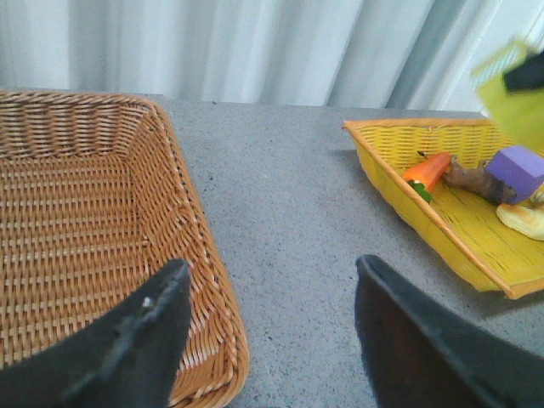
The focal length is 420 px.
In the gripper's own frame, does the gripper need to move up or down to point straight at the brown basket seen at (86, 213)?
down

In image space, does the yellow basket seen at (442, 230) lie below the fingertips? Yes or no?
No

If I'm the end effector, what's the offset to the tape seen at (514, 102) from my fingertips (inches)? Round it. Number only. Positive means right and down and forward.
(+7, -1, +8)

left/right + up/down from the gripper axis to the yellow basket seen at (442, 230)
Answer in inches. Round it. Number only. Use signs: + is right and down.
(+7, +5)

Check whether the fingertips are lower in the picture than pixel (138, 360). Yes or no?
No

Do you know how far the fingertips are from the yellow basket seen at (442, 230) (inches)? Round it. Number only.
14

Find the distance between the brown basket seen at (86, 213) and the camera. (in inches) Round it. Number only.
15

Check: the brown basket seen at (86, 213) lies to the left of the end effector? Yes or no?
Yes

